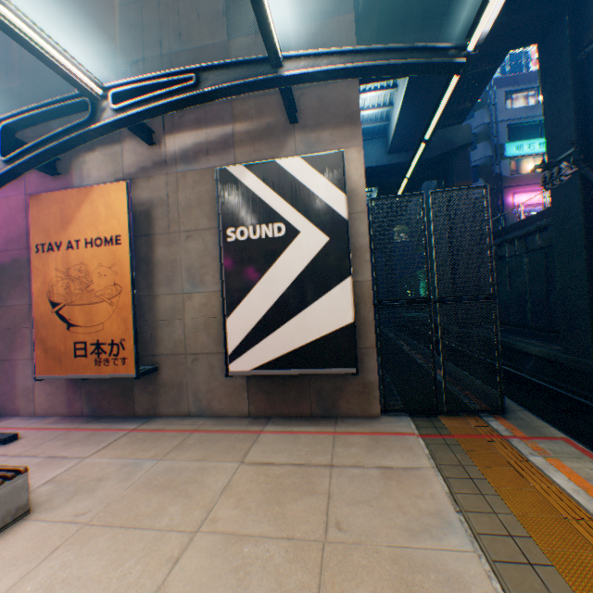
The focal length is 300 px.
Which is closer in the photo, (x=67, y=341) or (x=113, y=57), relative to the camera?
(x=67, y=341)

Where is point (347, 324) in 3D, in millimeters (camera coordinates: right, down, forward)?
(1001, 550, 5773)

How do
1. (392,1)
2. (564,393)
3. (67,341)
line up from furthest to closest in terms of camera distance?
(392,1) → (564,393) → (67,341)

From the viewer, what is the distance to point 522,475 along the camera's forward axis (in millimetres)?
4168

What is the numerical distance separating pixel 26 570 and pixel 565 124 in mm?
17288

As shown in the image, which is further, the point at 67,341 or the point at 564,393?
the point at 564,393

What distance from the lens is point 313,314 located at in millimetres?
5891

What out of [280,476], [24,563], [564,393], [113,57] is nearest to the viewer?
[24,563]

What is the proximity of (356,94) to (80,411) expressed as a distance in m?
10.3

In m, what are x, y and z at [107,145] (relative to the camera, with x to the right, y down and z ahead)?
(-4.90, -3.91, 7.71)

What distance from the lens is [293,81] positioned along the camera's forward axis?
541 centimetres

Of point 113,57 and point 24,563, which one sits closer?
point 24,563

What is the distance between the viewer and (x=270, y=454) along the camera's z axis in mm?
5145

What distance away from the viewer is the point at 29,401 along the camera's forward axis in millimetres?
8023

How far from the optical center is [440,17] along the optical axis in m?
11.2

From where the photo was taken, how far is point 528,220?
18.2 metres

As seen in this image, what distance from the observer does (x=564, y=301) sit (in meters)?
11.4

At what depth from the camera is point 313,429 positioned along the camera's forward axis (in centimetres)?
605

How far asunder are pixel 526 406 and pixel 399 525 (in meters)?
9.15

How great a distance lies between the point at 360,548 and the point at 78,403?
7.92m

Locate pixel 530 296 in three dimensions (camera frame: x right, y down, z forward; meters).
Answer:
(14.14, 0.03, 17.92)

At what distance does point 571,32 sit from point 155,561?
1800cm

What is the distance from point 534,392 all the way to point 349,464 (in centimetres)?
1031
